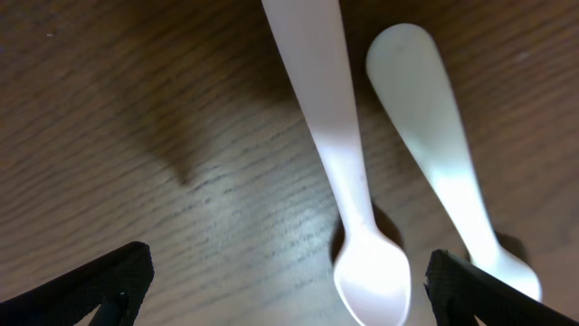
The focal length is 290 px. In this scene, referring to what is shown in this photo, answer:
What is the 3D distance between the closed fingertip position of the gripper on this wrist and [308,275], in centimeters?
4.8

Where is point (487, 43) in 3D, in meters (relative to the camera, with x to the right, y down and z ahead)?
(0.068, -0.040, 0.098)

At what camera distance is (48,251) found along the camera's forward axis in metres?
0.131

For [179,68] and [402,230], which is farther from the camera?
[402,230]

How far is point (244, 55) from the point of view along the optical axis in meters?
0.099

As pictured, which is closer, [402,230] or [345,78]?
[345,78]

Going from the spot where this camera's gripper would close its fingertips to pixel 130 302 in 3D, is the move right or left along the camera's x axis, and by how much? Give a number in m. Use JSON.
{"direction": "left", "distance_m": 0.046}

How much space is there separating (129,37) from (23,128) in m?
0.056

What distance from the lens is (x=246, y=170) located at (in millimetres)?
116

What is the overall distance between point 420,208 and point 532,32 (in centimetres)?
7.3

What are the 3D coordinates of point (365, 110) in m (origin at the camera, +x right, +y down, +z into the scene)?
(0.029, -0.019, 0.107)

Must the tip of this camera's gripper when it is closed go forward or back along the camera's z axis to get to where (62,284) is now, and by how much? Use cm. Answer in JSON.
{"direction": "back", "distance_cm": 2.7}

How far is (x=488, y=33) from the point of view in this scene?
0.318 feet

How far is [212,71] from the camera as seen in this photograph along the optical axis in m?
0.101

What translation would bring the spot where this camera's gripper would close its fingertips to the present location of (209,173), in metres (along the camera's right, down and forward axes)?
(-0.031, -0.030, 0.022)

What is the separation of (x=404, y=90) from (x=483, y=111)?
0.032 metres

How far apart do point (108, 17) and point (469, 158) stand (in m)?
0.139

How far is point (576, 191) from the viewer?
12.1cm

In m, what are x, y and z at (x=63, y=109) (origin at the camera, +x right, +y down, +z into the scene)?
(-0.082, -0.019, 0.106)

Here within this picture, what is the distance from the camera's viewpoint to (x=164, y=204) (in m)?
0.122

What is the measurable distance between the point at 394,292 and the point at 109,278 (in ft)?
0.394

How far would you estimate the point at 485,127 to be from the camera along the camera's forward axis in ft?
0.360

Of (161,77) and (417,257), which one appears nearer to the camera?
(161,77)

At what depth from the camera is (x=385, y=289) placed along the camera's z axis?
0.453ft

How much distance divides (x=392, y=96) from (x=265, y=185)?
0.058 meters
